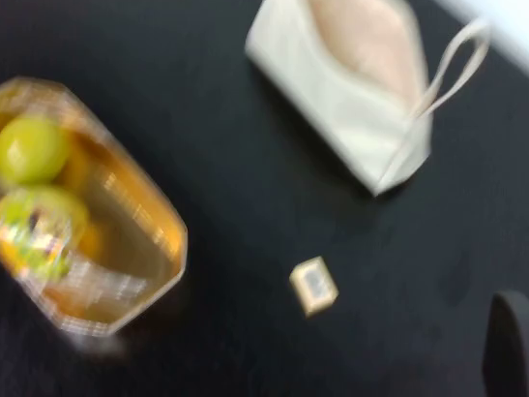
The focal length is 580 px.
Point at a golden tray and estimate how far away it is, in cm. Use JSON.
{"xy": [137, 252], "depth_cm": 43.1}
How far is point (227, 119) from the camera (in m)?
0.515
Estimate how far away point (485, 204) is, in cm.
51.9
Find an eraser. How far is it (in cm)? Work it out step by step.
Location: (314, 284)
Endpoints: (302, 262), (324, 308)
Size in the image = sqrt((324 - 302)**2 + (308 - 262)**2) = 51 px
True size ~ 3.9 cm
Depth = focal length * true size / size in the image = 580 * 3.9 / 51 = 44.4 cm
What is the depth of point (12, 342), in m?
0.398
